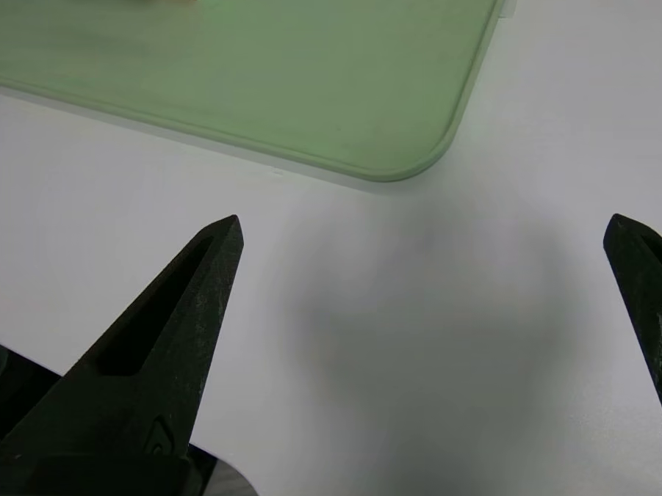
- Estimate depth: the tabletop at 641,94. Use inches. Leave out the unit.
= 7.9
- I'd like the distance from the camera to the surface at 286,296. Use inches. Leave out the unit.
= 9.0
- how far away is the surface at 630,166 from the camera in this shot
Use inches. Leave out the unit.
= 7.6
